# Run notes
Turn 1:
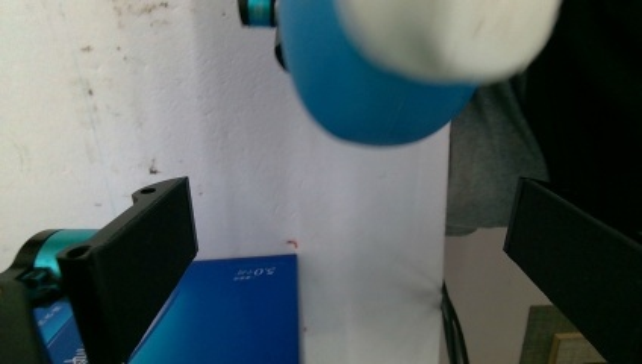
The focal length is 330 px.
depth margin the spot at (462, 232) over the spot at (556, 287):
13 inches.
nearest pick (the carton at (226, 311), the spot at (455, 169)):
The carton at (226, 311).
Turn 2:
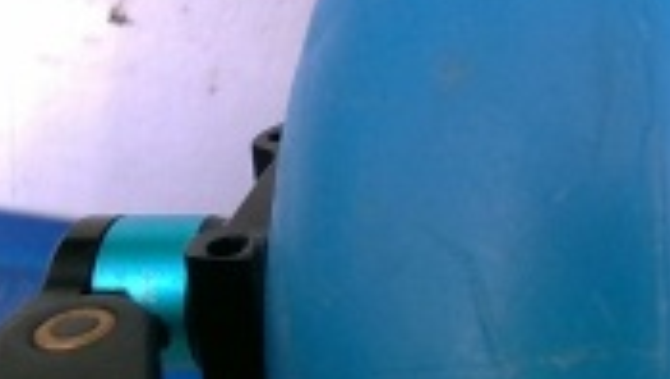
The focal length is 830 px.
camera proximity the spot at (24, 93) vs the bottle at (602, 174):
The bottle at (602, 174).
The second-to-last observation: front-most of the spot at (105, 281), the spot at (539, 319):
The spot at (105, 281).
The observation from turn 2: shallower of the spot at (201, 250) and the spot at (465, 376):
The spot at (465, 376).
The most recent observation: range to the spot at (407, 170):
3 inches.
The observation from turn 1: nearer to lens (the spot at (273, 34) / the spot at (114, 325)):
The spot at (114, 325).
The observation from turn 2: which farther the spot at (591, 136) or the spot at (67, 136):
The spot at (67, 136).
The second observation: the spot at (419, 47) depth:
3 inches.
